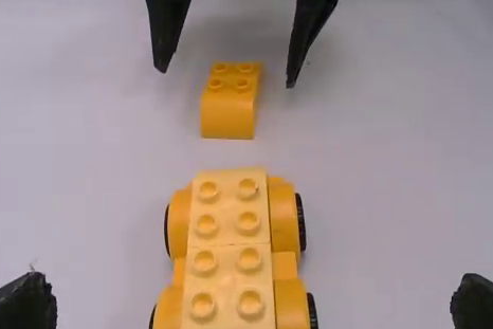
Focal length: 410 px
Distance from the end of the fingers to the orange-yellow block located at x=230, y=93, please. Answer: about 6.5 in
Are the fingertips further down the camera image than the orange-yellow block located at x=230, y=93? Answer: yes
